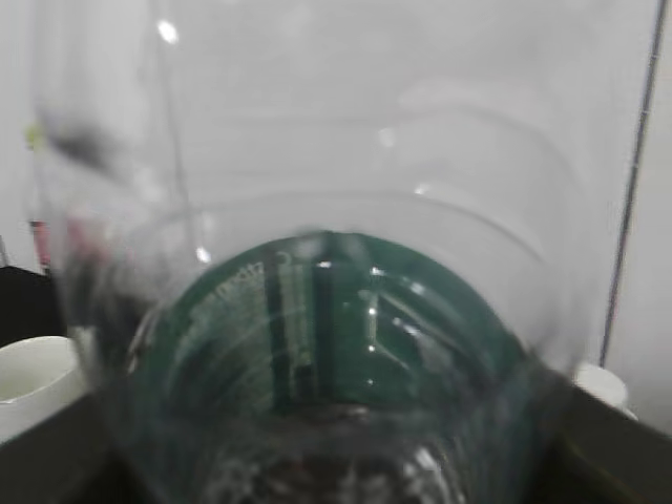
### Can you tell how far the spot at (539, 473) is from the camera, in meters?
0.069 meters

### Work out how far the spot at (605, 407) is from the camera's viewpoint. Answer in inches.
3.0 inches

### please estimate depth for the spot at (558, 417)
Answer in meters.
0.073 meters

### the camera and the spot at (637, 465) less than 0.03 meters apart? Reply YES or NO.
NO

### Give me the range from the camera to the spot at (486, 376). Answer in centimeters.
9.2 centimeters

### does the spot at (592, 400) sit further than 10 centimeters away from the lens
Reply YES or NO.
NO

